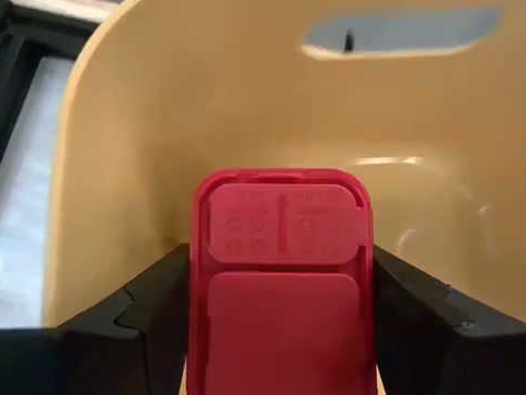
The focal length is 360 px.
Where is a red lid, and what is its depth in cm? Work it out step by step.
Location: (281, 254)
Edges: (191, 282), (370, 282)
Size in pixels = 370 - 191 = 179 px
Physical size ≈ 4.5 cm
Depth = focal length × physical size / size in pixels = 360 × 4.5 / 179 = 9.1 cm
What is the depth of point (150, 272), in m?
0.082
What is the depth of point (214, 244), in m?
0.090
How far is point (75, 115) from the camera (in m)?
0.082
